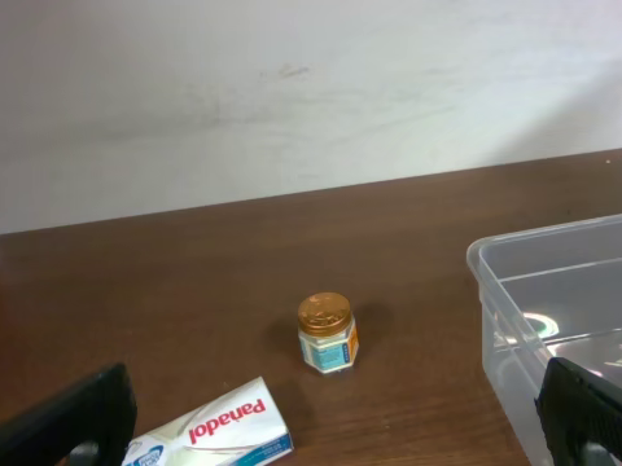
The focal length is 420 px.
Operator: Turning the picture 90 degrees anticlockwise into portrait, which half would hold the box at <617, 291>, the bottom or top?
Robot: top
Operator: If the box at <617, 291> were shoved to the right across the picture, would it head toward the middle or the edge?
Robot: the edge
